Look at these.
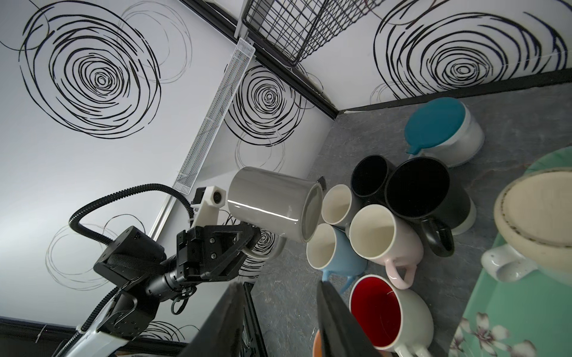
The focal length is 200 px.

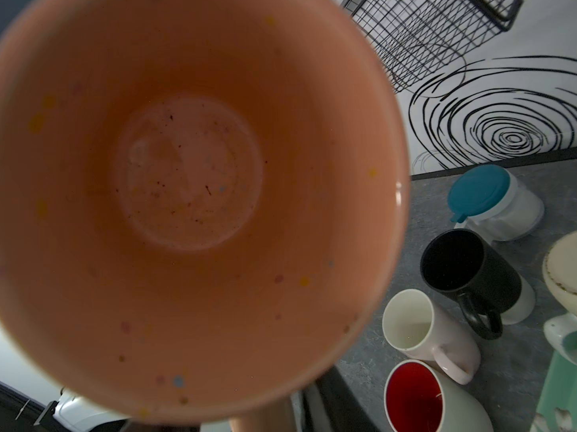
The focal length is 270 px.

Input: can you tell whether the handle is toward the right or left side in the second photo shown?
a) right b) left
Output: a
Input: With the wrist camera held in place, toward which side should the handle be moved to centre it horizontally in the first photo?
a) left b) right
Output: a
